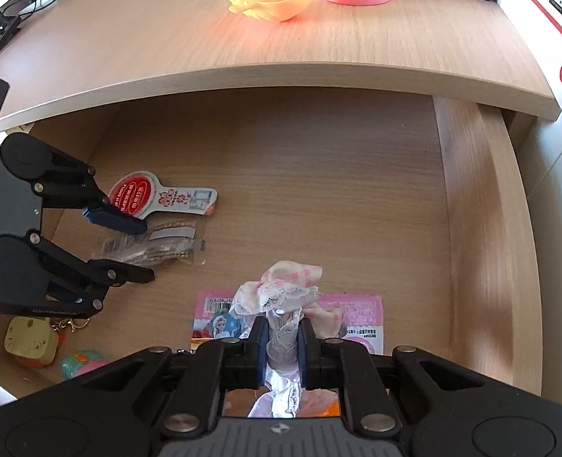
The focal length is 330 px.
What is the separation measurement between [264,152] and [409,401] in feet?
0.750

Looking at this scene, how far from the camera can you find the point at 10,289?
116 millimetres

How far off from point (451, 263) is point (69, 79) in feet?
0.938

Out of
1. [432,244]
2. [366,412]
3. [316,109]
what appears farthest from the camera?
[316,109]

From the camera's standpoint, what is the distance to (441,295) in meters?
0.195

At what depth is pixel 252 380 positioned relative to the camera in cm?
8.3

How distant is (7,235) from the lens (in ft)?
0.411

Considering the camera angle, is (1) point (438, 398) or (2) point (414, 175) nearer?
(1) point (438, 398)

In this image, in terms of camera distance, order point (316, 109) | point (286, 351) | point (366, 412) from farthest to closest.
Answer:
point (316, 109)
point (286, 351)
point (366, 412)

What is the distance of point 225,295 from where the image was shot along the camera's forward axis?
0.213m

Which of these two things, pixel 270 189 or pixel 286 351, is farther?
pixel 270 189

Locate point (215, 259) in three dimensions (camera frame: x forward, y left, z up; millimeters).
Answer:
(229, 46, -22)

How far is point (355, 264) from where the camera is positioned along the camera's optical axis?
0.701 feet

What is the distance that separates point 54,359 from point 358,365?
0.253 meters

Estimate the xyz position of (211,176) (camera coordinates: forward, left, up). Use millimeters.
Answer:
(264, 56, 42)

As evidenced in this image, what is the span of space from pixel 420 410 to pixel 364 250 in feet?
0.519

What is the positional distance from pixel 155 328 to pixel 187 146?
161mm

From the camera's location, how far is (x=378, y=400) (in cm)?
6.2

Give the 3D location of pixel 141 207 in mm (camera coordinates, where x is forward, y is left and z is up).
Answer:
(253, 112, 18)

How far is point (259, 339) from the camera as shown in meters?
0.099

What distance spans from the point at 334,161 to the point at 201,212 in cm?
10.9

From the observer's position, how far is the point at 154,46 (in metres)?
0.175
